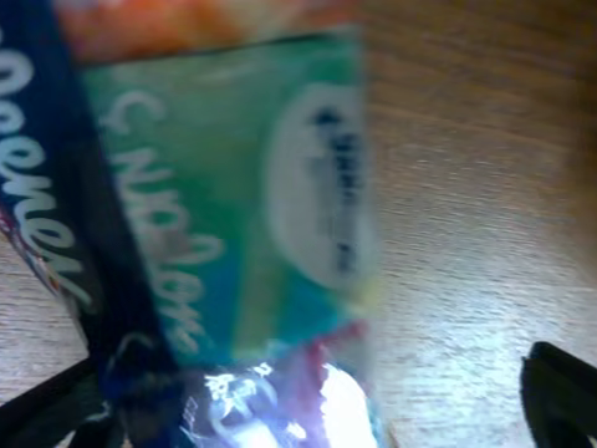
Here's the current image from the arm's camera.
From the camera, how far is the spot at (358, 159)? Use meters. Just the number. 0.125
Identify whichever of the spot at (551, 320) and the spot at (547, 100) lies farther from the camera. spot at (551, 320)
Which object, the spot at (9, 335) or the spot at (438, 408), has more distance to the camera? spot at (438, 408)
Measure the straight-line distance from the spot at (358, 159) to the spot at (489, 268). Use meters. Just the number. 0.065
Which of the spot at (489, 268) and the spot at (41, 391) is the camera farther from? spot at (489, 268)
